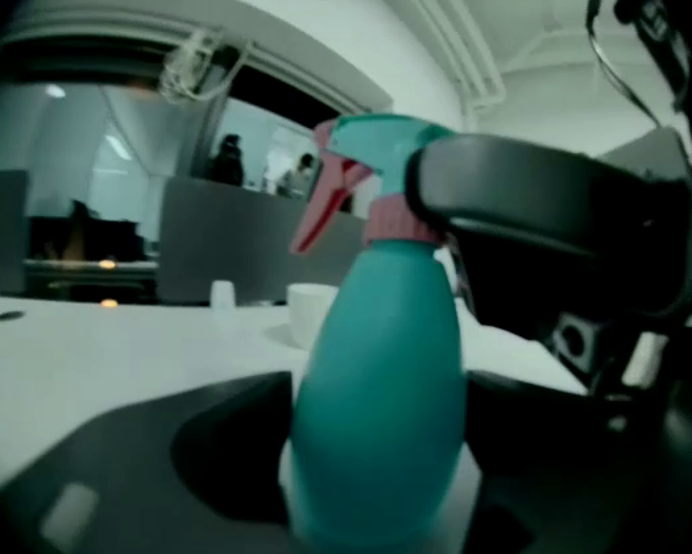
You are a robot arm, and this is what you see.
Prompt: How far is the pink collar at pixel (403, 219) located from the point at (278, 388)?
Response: 8.1 cm

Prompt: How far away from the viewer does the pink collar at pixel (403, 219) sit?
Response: 7.2 cm

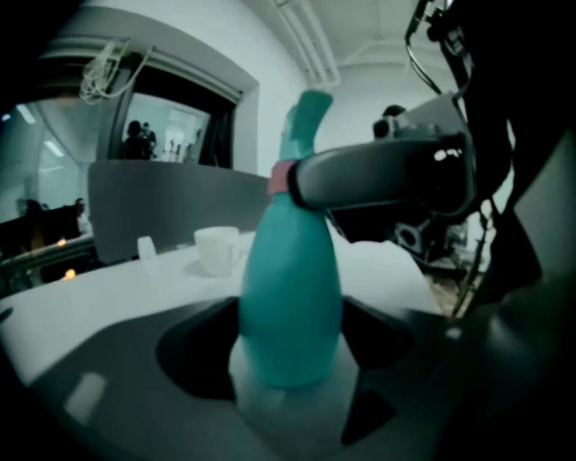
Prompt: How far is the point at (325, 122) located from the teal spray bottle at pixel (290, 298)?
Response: 240.8 cm

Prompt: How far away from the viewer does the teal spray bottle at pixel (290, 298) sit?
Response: 6.9 cm

